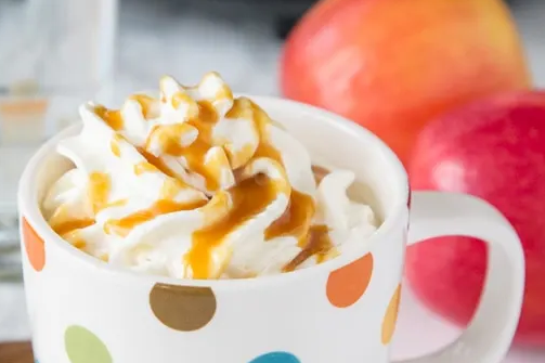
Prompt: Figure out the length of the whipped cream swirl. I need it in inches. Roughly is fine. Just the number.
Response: 3

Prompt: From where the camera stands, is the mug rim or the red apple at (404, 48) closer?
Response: mug rim

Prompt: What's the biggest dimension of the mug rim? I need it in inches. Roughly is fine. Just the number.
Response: 3

